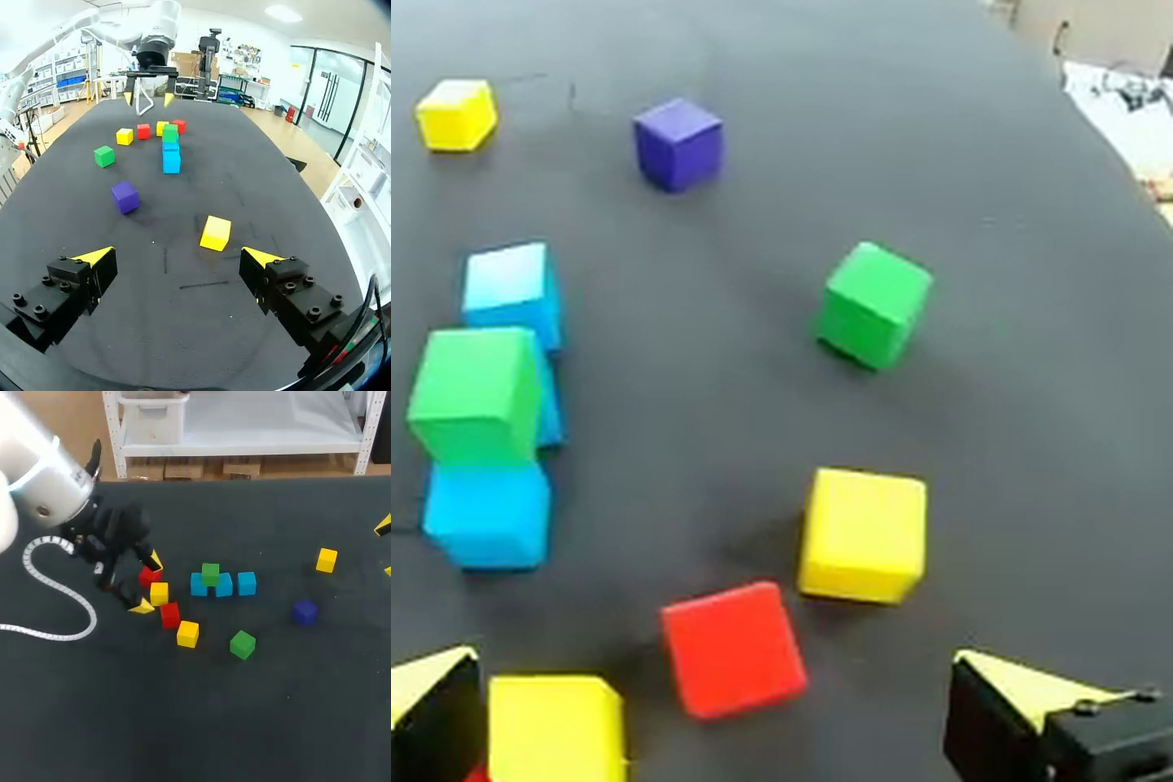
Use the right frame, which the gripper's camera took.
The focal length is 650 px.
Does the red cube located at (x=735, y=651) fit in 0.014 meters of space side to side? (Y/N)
N

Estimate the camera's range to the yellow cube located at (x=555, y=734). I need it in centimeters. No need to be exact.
15 centimeters

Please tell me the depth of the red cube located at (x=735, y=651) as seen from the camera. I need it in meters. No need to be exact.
0.16 meters

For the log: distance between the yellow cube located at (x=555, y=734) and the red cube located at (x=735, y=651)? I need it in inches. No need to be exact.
2 inches

